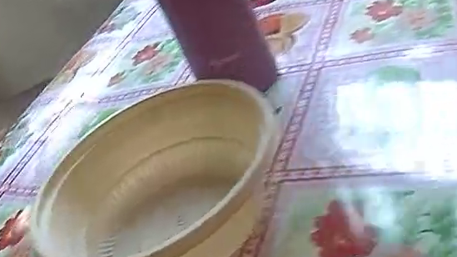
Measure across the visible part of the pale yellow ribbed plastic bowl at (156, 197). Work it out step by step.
Physical size: about 13.2 cm
Edge pixels: (37, 256), (276, 136)
Size in the image = sqrt((276 - 37)^2 + (256 - 136)^2) = 267 px
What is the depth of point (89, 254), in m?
0.298
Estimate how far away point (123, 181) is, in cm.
33.5
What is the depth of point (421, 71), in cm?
30.5
